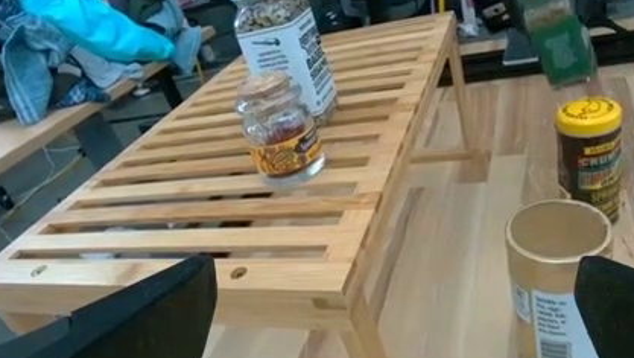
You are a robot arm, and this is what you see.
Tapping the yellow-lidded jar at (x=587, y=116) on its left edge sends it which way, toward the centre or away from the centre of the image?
away from the centre
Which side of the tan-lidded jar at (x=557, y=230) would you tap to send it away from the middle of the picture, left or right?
left
